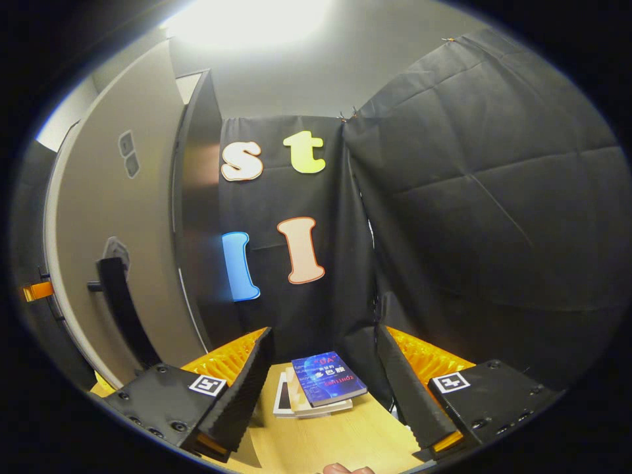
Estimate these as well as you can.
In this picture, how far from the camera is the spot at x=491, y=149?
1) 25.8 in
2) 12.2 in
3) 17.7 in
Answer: 2
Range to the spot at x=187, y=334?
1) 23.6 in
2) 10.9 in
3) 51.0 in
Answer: 2
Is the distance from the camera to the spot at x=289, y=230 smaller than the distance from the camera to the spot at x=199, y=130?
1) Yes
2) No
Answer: 2
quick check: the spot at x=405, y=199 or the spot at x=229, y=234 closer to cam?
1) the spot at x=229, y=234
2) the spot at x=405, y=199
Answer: 2
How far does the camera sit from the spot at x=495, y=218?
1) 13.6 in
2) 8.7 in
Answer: 1
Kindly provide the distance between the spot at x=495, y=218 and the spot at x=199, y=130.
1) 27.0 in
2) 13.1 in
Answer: 1
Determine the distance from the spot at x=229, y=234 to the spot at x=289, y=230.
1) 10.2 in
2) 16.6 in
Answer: 1
